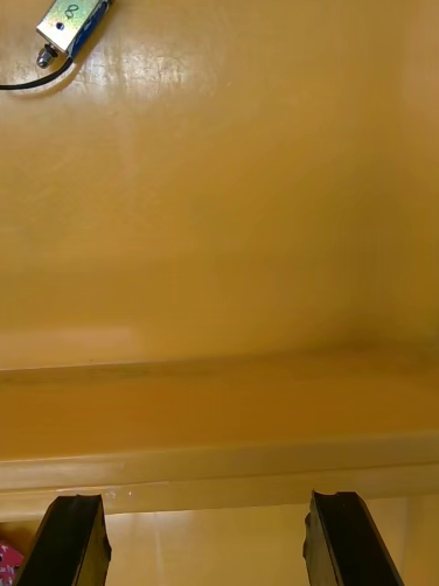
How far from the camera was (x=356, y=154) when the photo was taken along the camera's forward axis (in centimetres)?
20.7

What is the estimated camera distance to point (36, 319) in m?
0.22

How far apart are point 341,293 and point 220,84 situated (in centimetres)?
11.2

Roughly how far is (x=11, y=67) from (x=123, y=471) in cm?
17.1

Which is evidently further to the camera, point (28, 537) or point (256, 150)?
point (28, 537)

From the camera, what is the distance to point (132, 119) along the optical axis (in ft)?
0.65

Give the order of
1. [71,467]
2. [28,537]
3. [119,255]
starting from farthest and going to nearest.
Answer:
[28,537]
[119,255]
[71,467]

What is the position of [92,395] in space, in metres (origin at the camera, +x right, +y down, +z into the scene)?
(-0.058, 0.047, 0.210)

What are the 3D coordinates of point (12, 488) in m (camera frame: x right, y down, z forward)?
(-0.081, 0.076, 0.176)

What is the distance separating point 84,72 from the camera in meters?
0.19

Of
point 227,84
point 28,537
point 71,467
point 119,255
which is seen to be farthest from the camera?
point 28,537

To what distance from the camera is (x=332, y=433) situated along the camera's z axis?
0.588ft

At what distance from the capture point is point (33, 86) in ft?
0.62

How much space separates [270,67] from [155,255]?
0.10m

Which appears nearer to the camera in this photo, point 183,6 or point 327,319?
point 183,6

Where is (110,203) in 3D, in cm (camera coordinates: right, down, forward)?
(-5.0, -4.1, 20.8)

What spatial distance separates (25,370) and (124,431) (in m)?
0.08

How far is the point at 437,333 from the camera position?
9.29 inches

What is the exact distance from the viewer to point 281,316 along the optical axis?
0.23m

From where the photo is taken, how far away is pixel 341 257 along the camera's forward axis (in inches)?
8.71

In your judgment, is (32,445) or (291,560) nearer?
(32,445)

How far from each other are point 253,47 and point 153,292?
117mm

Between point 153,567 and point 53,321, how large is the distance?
167mm
